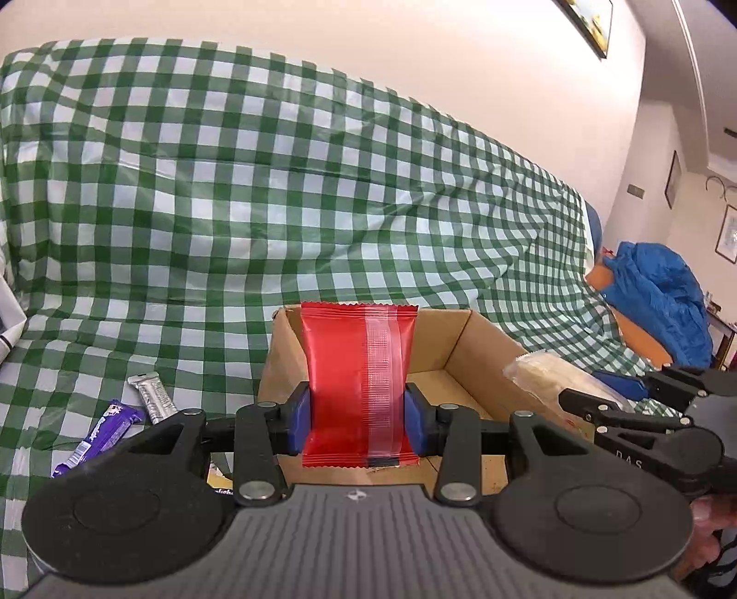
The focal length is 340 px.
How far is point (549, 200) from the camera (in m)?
0.95
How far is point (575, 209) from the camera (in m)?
1.07
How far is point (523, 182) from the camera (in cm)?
85.6
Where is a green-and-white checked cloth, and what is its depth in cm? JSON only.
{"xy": [277, 194], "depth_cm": 52.3}
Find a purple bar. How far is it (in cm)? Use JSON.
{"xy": [99, 433], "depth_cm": 23.4}
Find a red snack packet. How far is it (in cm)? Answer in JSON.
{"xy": [350, 378], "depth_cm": 14.0}
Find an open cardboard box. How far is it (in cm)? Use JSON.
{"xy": [454, 364], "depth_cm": 48.9}
